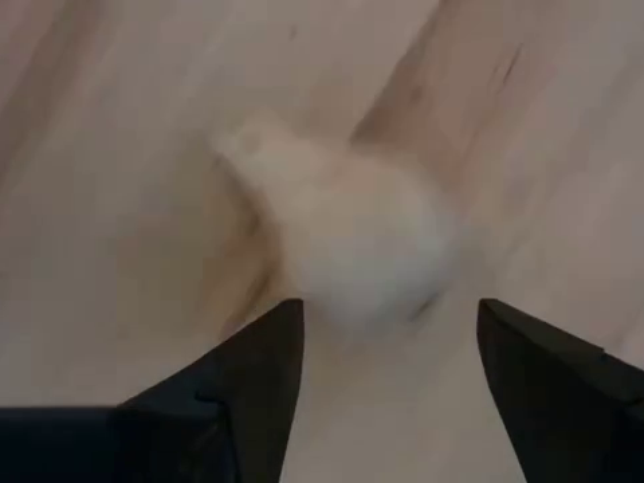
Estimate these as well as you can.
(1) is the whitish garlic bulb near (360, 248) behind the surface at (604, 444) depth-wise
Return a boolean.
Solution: true
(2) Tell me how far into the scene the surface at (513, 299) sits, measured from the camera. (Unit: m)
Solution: Its depth is about 0.151 m.
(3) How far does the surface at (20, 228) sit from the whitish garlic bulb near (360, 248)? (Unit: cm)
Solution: It's about 8.7 cm.
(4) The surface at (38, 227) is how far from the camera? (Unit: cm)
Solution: I'd estimate 11.5 cm.
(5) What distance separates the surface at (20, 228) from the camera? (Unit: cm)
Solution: Roughly 11.4 cm from the viewpoint.
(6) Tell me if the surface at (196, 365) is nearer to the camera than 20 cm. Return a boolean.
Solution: true
